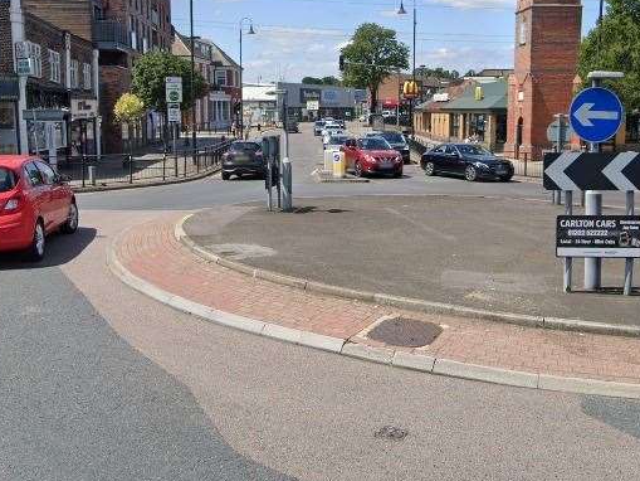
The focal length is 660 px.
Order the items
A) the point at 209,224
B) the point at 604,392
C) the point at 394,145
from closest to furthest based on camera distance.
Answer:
the point at 604,392 → the point at 209,224 → the point at 394,145

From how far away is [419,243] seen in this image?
35.0 ft

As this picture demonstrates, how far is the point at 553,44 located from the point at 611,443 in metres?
36.2

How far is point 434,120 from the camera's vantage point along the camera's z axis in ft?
234

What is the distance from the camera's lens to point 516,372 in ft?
18.7

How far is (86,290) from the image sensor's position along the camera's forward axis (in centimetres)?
826

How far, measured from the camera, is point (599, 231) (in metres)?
7.46

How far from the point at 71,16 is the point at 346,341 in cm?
3874

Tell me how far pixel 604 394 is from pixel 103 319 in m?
4.85

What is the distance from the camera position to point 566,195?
26.4 ft

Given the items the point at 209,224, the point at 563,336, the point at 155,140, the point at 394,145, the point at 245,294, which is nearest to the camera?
the point at 563,336

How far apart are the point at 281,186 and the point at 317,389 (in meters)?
9.19

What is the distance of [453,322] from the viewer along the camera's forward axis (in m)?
6.88

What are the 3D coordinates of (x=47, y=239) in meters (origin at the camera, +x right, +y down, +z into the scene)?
(-4.67, -0.04, 11.27)

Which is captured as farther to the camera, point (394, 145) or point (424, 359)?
point (394, 145)

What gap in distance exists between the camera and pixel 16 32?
25876 millimetres

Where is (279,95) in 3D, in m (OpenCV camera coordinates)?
(-1.08, -3.90, 17.39)

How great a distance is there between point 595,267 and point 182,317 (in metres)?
4.73

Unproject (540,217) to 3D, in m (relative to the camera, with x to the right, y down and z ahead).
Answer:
(4.54, -0.52, 13.87)

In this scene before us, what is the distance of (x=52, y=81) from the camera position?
102ft

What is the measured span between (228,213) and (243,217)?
62 cm

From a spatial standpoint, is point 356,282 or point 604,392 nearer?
point 604,392

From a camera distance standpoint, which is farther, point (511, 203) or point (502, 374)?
point (511, 203)
